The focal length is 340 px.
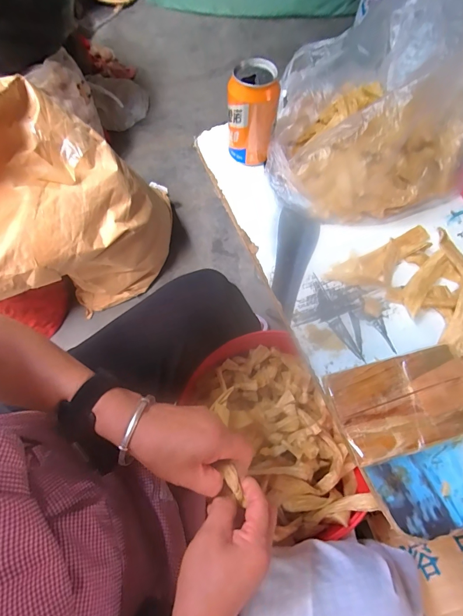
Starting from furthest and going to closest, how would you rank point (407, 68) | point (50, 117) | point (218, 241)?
1. point (218, 241)
2. point (50, 117)
3. point (407, 68)

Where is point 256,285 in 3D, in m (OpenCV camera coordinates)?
(0.074, -0.067, 0.976)

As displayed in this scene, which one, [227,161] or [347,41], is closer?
[347,41]

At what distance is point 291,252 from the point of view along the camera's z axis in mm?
434

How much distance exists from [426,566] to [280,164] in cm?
59.4

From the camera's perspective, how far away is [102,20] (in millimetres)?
1910

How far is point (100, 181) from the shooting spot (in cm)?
70.7

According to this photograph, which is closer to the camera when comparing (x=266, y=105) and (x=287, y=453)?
(x=266, y=105)

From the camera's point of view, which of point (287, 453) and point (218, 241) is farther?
point (218, 241)

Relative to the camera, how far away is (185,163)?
1223mm

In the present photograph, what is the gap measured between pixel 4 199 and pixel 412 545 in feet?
3.106

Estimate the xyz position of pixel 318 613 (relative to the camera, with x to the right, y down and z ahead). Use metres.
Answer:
(0.084, 0.294, 0.323)

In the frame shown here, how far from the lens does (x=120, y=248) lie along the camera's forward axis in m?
0.763

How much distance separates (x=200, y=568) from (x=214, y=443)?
0.298ft

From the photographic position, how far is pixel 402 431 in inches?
12.61

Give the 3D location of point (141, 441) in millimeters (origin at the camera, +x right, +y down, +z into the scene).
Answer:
(-76, 113, 285)

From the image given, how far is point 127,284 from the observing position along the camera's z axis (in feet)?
2.980

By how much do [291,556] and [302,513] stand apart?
0.289ft

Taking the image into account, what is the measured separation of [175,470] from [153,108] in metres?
1.499

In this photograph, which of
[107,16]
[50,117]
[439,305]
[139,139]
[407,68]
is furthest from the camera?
[107,16]

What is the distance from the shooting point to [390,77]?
1.478ft

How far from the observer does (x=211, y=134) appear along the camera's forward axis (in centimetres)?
54.2

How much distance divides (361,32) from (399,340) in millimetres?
428
